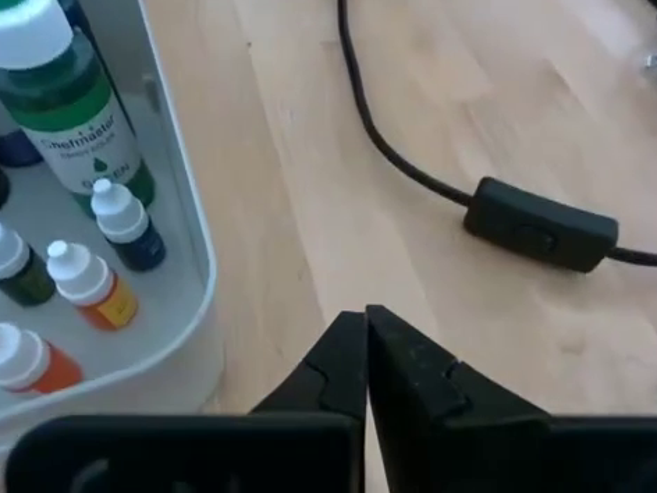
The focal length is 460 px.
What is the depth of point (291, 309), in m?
0.194
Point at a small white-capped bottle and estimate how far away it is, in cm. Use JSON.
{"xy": [91, 286], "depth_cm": 15.4}
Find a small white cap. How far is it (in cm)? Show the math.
Pixel: (121, 219)
Opposite edges: (102, 178), (133, 240)
Size in pixels = √((133 - 102)² + (240 - 178)²) = 69 px
True size ≈ 2.5 cm
Distance from the camera = focal length · true size / size in pixels = 460 · 2.5 / 69 = 16.7 cm
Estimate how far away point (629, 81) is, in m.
0.286
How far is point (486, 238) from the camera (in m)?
0.213
